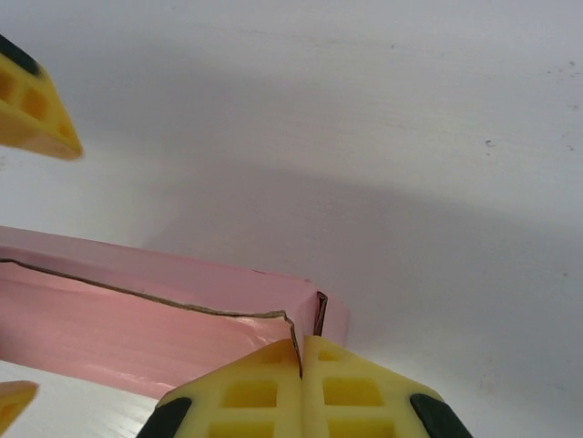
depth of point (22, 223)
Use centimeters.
about 26.3 cm
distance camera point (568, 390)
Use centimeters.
about 16.7 cm
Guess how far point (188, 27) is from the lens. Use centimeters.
about 28.9 cm
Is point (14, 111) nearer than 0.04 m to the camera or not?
no
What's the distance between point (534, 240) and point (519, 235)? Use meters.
about 0.007 m
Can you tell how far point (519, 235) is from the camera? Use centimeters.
about 19.2 cm
